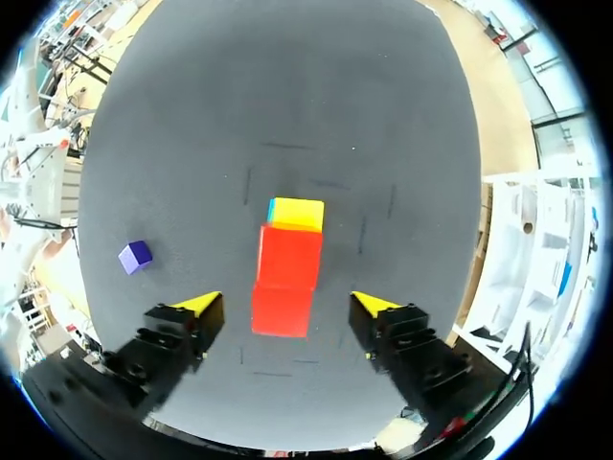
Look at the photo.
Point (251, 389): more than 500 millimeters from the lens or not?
No.

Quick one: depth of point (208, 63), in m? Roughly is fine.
Around 0.19 meters.

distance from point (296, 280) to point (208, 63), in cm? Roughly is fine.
Around 29 centimeters.

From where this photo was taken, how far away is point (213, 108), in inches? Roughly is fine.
Around 8 inches.

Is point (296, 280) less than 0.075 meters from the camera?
No.

